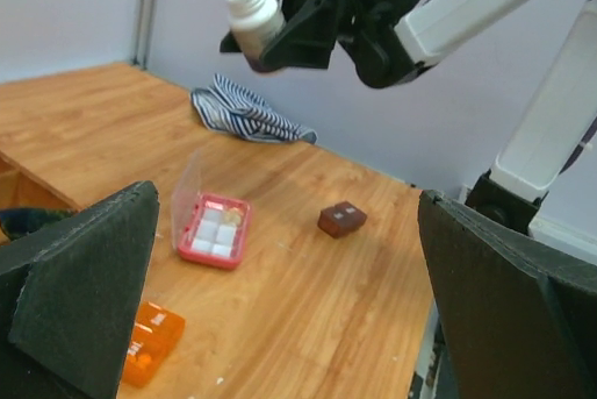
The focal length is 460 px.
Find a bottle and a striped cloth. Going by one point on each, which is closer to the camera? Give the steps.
Bottle: at (254, 14), depth ~ 40.2 cm
Striped cloth: at (229, 109), depth ~ 76.6 cm
Compare the depths: 40.2 < 76.6
Closer: bottle
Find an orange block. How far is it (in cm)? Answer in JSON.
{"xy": [159, 328], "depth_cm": 35.4}
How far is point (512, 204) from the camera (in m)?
0.445
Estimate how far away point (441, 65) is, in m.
0.771
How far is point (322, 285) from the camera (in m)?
0.480
